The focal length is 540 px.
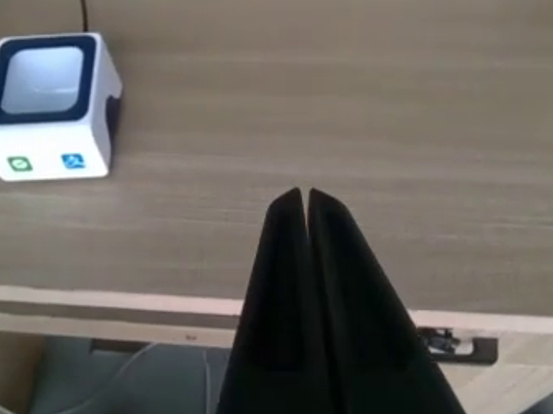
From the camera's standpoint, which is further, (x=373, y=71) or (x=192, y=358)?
(x=192, y=358)

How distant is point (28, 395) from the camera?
105.9 centimetres

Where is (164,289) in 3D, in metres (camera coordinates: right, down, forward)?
(-0.086, 0.063, 0.410)

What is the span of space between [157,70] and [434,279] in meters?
0.336

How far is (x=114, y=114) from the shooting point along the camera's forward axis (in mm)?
502

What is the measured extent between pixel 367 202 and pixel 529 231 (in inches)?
5.10

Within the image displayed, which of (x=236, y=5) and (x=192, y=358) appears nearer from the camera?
(x=236, y=5)

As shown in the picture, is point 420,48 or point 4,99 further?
point 420,48

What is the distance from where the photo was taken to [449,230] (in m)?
0.439

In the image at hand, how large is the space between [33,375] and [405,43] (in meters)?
0.965

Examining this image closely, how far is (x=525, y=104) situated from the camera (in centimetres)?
51.5

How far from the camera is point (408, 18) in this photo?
1.918 feet

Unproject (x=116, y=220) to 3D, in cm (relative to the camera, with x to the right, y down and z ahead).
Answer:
(-13.3, 1.1, 44.6)

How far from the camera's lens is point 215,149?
48.8 centimetres

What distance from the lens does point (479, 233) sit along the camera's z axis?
1.433ft

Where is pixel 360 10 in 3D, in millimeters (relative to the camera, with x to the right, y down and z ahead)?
(90, -211, 595)

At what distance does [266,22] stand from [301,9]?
43mm

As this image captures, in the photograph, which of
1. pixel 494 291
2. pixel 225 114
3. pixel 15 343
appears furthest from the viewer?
pixel 15 343

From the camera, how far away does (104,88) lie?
47.4 cm

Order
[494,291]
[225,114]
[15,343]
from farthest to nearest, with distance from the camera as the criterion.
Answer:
[15,343]
[225,114]
[494,291]

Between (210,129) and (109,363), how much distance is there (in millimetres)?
761

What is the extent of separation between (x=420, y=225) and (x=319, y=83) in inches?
7.03

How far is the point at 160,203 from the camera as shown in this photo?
17.90 inches
